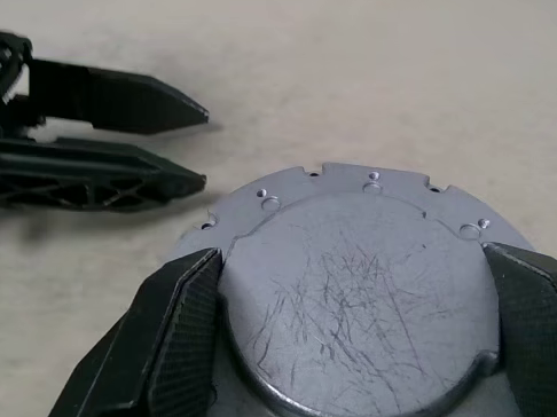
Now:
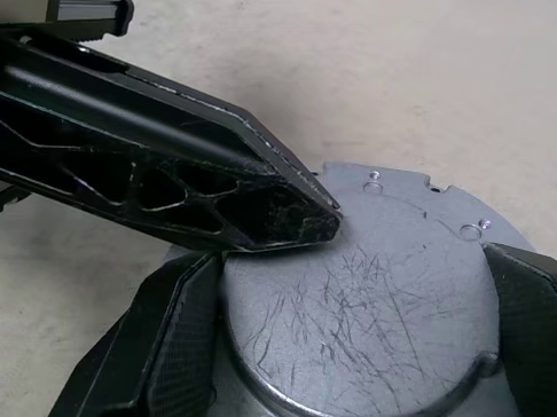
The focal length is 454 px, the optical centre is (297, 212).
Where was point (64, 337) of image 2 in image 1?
hidden
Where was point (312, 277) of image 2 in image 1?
moved
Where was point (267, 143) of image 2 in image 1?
moved
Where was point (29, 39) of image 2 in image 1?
moved
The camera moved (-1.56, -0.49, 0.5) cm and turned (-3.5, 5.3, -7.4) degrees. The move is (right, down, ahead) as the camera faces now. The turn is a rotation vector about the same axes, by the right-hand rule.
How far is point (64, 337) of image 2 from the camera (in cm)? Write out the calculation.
Same point in image 1: hidden, so can't triangulate
Estimated depth ≈ 12.6 cm
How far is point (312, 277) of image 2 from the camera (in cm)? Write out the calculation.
Same point in image 1: it moved, so can't triangulate
Estimated depth ≈ 9.3 cm
